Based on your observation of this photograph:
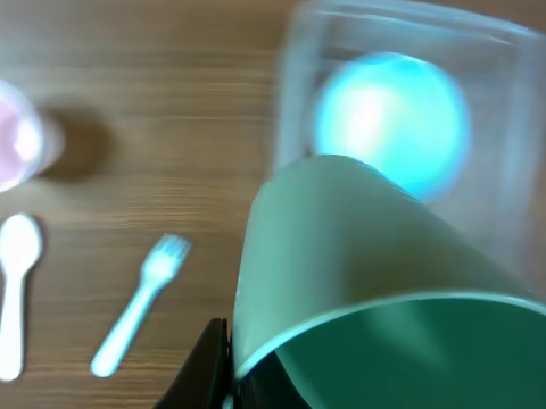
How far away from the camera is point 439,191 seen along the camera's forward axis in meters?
0.40

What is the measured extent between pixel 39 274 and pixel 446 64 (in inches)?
17.28

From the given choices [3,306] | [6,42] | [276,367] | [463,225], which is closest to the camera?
[276,367]

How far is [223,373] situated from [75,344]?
1.092ft

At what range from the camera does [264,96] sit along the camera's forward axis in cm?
34.4

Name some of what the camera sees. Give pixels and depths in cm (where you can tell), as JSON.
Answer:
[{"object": "green cup", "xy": [386, 283]}, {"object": "container", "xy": [531, 170], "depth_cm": 41.7}]

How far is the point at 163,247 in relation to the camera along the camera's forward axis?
34.1 centimetres

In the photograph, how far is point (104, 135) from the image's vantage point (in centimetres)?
31.7

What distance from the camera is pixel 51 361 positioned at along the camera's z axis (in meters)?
0.33

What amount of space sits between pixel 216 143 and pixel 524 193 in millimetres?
333

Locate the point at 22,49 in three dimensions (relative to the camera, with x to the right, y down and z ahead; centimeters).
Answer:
(-21.4, -13.3, 29.4)

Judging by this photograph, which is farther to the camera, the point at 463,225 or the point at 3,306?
the point at 463,225

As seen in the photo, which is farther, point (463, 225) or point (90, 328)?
point (463, 225)

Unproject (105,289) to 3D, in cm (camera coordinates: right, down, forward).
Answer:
(-15.8, 8.0, 33.4)

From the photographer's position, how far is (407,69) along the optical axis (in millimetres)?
302

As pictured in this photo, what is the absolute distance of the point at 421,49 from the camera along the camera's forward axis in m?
0.37

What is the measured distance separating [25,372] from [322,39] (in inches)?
16.59

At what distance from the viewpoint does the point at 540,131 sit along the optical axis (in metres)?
0.41
